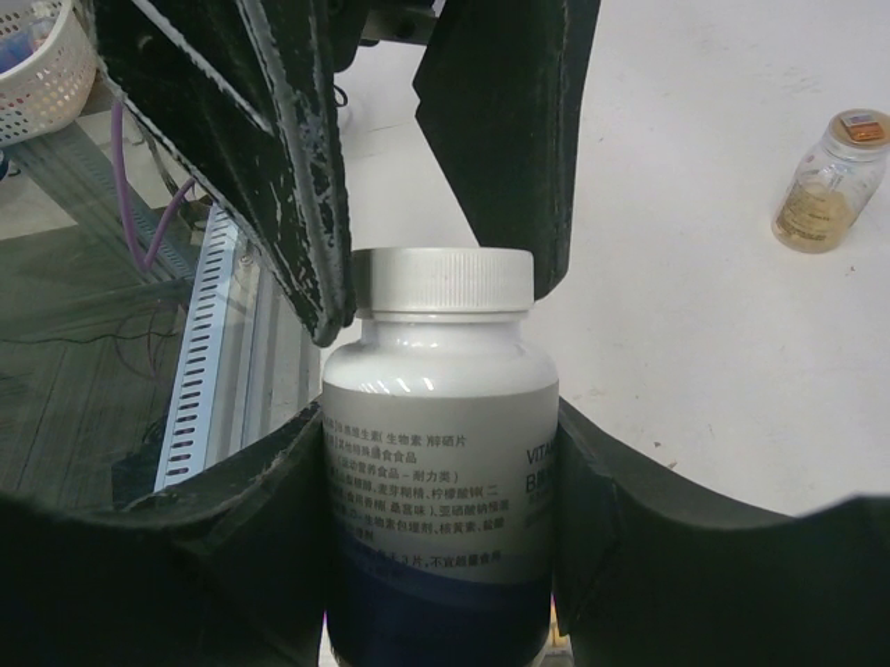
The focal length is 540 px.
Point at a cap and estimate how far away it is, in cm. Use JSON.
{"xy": [397, 278], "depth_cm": 9.9}
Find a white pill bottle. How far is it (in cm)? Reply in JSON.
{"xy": [440, 406], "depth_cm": 9.4}
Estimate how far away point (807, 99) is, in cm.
50.0
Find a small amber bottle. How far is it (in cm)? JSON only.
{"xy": [839, 174], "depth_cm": 35.9}
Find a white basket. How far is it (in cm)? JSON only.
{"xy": [45, 91], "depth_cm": 64.1}
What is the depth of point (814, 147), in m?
0.37
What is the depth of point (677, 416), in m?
0.36
